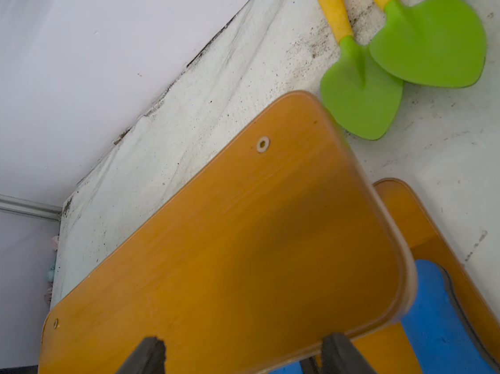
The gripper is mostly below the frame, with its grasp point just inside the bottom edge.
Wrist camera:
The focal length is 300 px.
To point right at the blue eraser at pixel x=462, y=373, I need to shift 11.3 centimetres to the right and 6.2 centimetres down.
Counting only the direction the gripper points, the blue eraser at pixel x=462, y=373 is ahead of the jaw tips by 3.4 centimetres.
